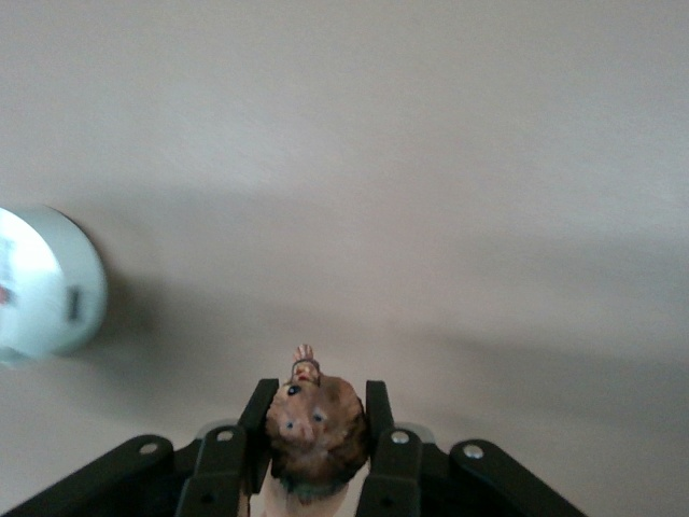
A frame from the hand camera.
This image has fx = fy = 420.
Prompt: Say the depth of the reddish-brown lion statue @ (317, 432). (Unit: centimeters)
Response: About 11.4 cm.

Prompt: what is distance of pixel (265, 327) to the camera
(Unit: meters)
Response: It's roughly 0.297 m from the lens.

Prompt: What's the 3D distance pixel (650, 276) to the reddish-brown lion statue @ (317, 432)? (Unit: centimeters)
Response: Roughly 23.2 cm in a straight line.

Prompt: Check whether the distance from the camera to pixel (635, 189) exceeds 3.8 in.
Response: Yes.

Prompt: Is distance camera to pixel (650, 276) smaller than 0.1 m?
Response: No.

